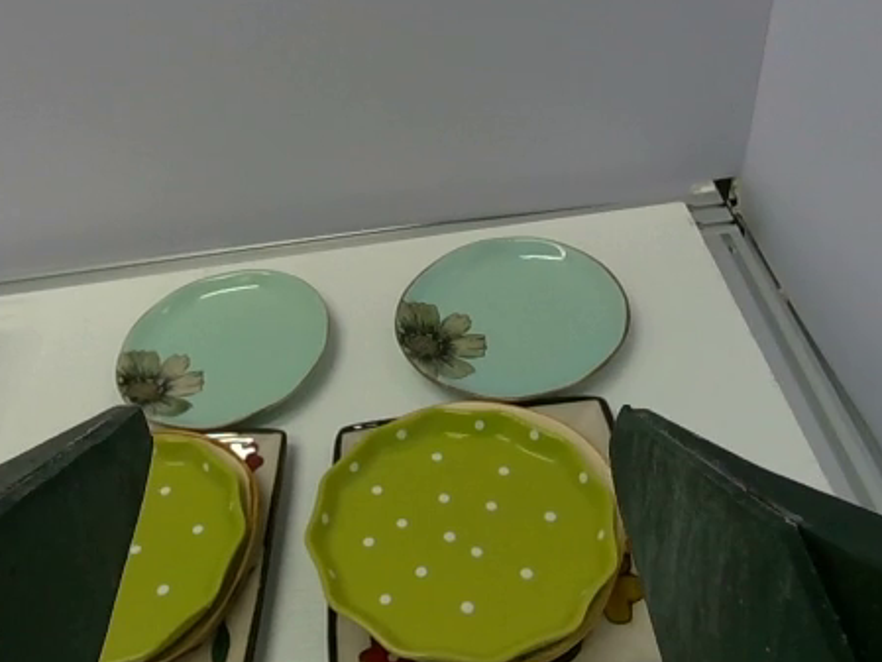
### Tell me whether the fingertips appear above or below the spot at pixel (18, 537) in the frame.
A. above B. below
A. above

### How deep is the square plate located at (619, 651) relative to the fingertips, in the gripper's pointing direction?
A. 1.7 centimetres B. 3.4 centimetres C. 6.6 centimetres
C. 6.6 centimetres

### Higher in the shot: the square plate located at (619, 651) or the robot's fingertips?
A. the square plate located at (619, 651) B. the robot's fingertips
B. the robot's fingertips

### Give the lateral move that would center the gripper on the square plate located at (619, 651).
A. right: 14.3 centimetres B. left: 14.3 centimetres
A. right: 14.3 centimetres

